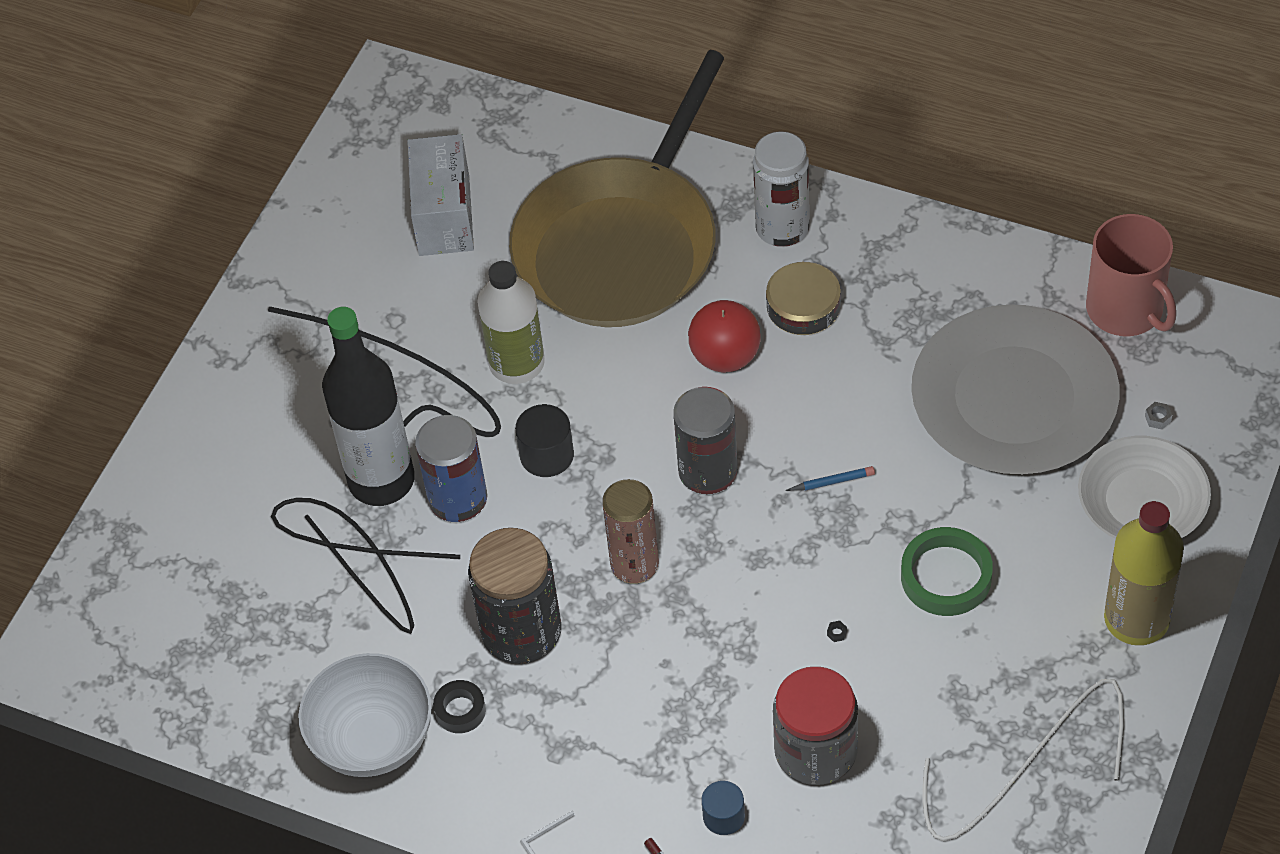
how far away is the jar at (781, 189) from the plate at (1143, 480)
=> Close to 0.52 m.
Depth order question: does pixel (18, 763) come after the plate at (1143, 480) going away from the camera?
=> nope
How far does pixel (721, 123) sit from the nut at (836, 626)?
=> They're about 1.38 m apart.
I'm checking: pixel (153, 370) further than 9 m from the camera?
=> nope
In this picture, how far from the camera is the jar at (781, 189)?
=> Roughly 3.22 m from the viewpoint.
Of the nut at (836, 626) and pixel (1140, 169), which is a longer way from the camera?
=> Pixel (1140, 169), by depth.
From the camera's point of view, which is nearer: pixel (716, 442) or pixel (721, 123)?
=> Pixel (716, 442), it seems.
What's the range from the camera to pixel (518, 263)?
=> That's 3.27 m.
